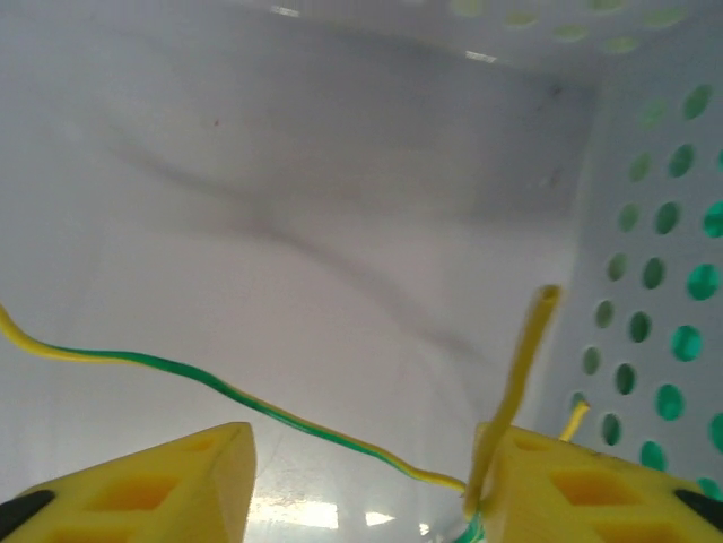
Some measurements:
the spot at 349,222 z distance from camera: 14.3cm
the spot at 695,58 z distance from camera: 11.1cm
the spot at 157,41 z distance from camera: 13.2cm
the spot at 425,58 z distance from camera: 13.8cm
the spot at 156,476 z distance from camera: 7.1cm
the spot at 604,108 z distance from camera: 14.1cm
